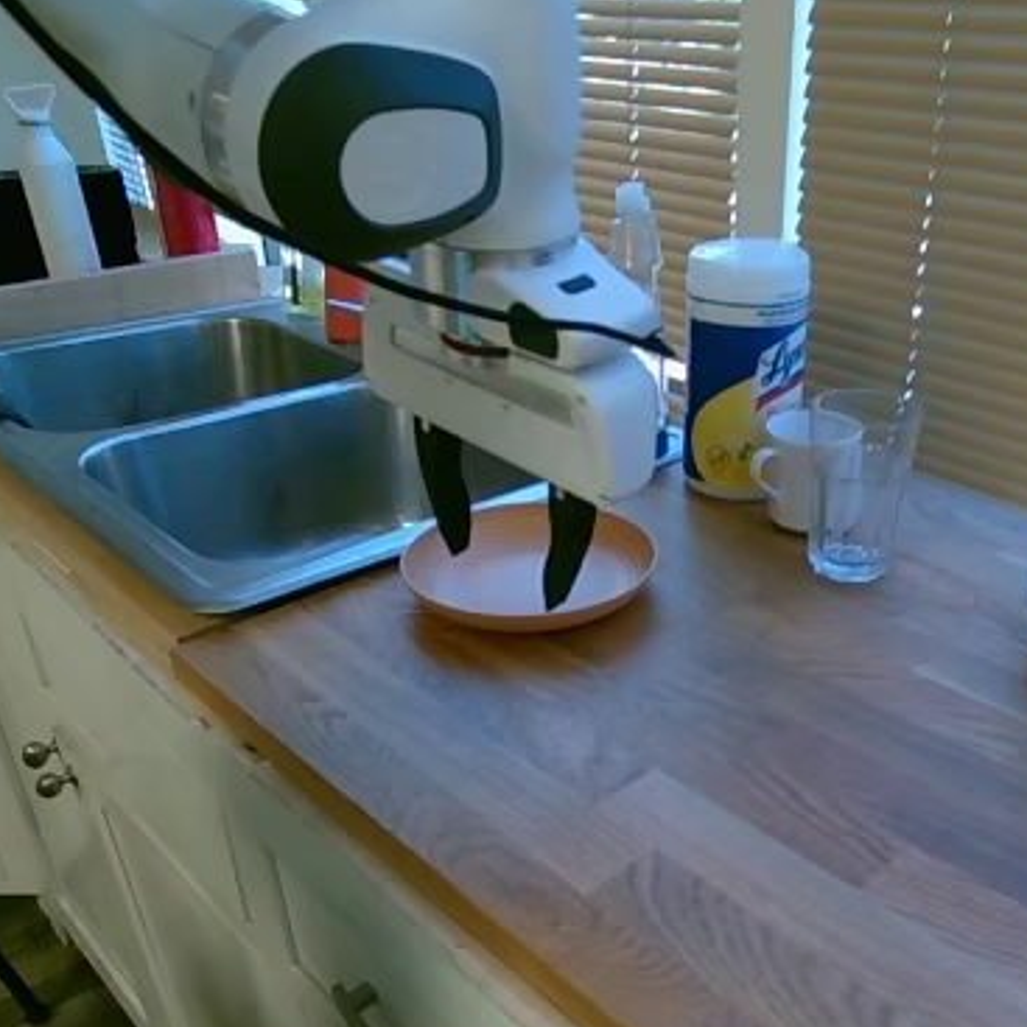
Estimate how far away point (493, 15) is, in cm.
46.0
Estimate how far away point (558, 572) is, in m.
0.648
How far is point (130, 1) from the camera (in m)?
0.462
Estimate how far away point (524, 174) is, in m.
0.507
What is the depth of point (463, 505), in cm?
69.5
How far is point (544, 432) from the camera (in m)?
0.585
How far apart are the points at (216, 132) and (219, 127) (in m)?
0.004
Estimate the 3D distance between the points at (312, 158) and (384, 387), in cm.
23.3
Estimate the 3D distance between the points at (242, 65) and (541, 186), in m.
0.137
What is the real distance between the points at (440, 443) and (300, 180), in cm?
23.6
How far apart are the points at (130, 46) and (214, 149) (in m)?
0.069
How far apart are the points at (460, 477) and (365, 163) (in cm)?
25.9
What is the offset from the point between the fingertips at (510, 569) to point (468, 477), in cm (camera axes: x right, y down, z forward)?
-2.5, -5.7, -0.9
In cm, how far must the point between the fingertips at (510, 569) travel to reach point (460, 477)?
6.5
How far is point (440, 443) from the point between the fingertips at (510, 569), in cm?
8.9
